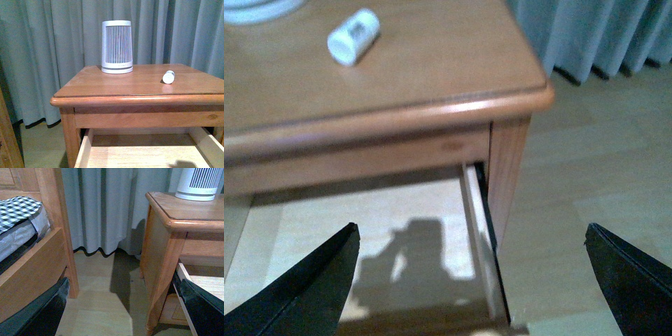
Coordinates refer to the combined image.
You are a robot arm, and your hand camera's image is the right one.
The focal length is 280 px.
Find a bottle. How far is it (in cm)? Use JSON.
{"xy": [353, 36], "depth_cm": 25.9}
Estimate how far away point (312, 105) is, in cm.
24.3
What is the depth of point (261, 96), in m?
0.259
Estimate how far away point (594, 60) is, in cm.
94.5
